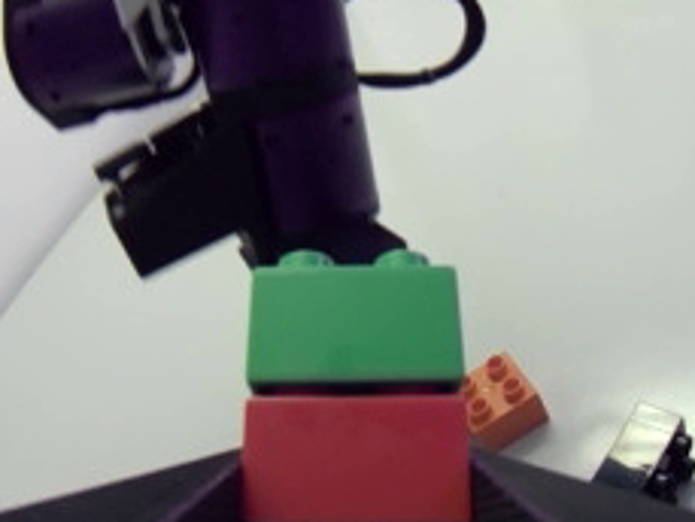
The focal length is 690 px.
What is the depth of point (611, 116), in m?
0.418
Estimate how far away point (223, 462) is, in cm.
9.2
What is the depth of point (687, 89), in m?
0.400
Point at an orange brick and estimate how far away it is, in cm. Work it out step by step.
Pixel: (508, 405)
Edge pixels: (475, 371), (517, 435)
Size in the image = √((517 − 475)² + (435 − 371)²) = 77 px
Physical size ≈ 3.3 cm
Distance from the camera = focal length × physical size / size in the image = 690 × 3.3 / 77 = 29.6 cm
